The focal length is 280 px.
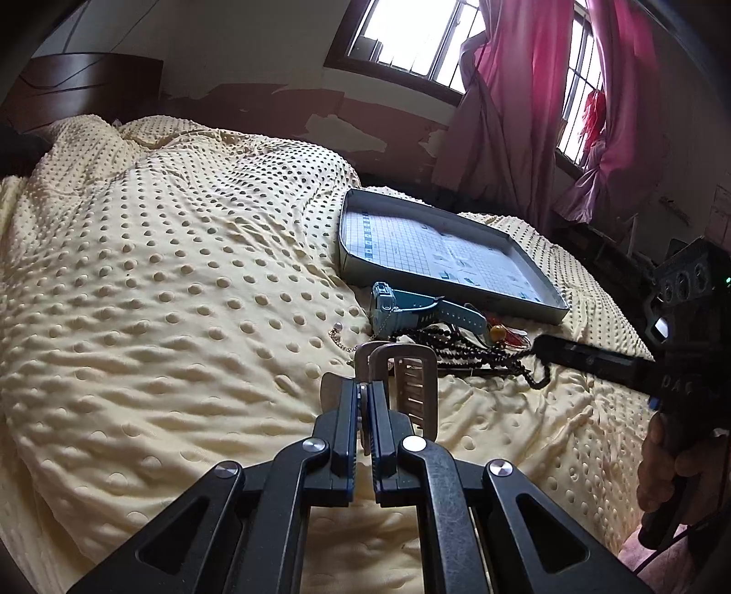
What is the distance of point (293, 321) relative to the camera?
0.638ft

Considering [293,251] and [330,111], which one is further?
[330,111]

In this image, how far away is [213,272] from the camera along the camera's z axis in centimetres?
18.5

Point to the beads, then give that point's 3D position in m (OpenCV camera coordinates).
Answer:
[475, 349], at (0.107, 0.028, 0.246)

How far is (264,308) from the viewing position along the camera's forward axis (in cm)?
18.6

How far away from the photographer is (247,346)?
0.510ft

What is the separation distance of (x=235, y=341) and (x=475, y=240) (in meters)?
0.50

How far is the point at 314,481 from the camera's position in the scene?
2.70 inches

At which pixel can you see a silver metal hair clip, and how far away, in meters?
(404,372), 0.136 meters

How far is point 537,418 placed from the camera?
6.89 inches

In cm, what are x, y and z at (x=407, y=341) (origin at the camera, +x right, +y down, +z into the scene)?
(3.9, 1.9, 23.6)

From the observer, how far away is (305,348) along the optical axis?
0.587 feet

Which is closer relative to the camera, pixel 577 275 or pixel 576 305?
pixel 576 305

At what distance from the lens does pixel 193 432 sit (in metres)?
0.11

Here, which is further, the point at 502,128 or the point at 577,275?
the point at 502,128

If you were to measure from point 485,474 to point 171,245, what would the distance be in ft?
0.81

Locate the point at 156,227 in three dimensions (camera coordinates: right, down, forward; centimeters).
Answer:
(-18.5, -8.2, 19.5)

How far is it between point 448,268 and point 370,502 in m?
0.34

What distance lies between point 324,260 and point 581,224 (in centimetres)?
143.3
